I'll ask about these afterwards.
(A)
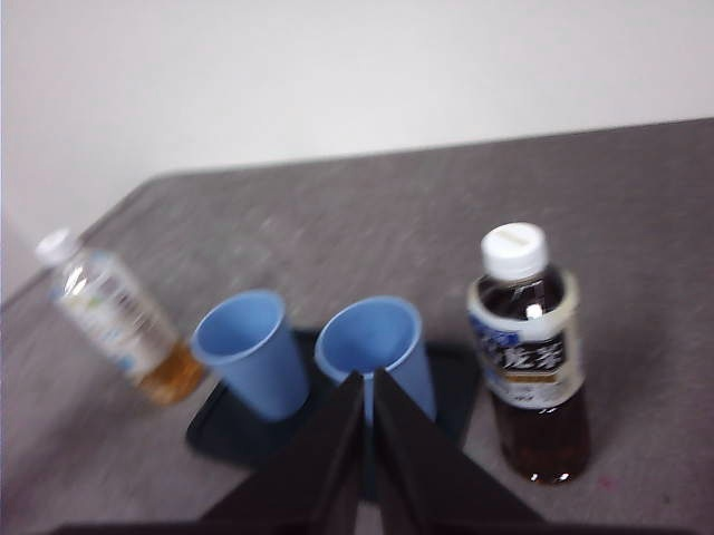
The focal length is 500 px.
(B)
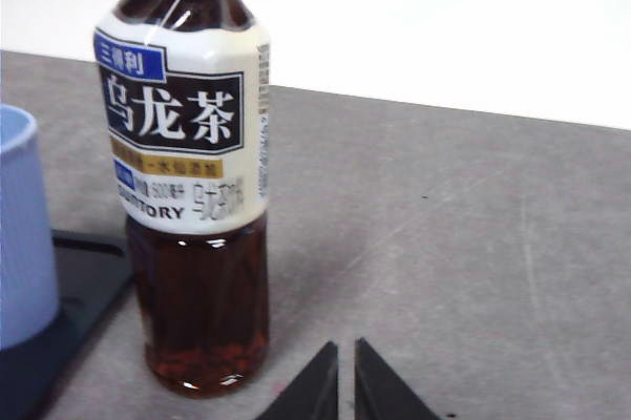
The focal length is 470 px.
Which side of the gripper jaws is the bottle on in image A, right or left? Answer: right
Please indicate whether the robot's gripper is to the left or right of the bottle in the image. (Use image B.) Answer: right
